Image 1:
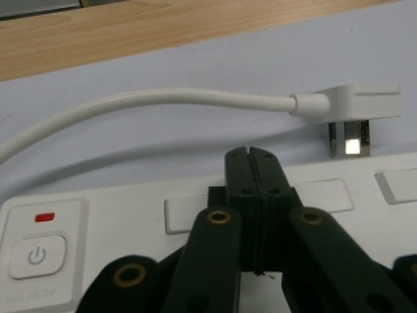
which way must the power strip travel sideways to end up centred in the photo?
left

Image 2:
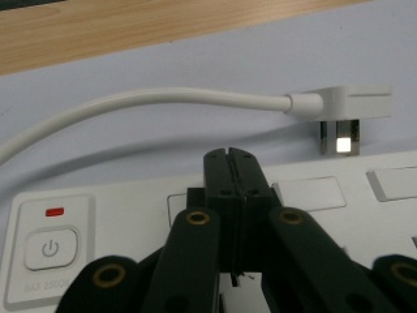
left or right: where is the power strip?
right

